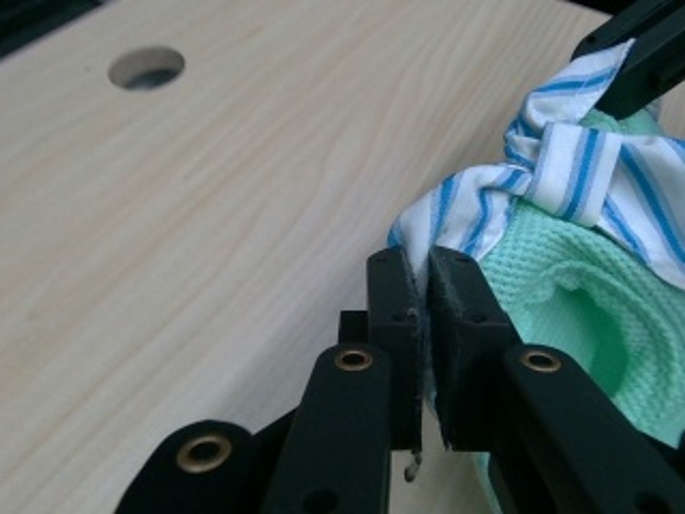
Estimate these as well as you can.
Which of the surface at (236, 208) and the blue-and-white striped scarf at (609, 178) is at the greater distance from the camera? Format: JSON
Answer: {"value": "surface at (236, 208)"}
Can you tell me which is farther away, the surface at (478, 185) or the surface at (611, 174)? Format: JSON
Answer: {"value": "surface at (611, 174)"}
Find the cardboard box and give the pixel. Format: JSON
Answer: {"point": null}
